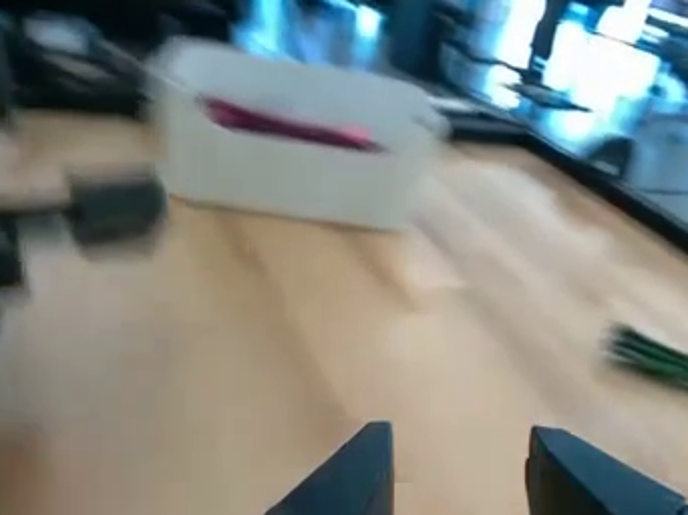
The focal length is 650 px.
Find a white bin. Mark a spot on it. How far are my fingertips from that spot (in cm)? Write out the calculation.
Where the fingertips would meet: at (469, 446), depth ≈ 10.9 cm
White bin: at (234, 169), depth ≈ 44.1 cm
Ahead = object depth − fingertip depth = 44.1 − 10.9 = 33.2 cm
Right of the fingertips ≈ -12.7 cm
Down from the fingertips ≈ -13.0 cm
Total distance = √(ahead² + right² + down²) = √(33.2² + (-12.7)² + (-13.0)²) = 37.8 cm
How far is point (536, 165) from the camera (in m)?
0.721
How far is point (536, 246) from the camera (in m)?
0.529
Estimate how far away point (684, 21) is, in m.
4.292
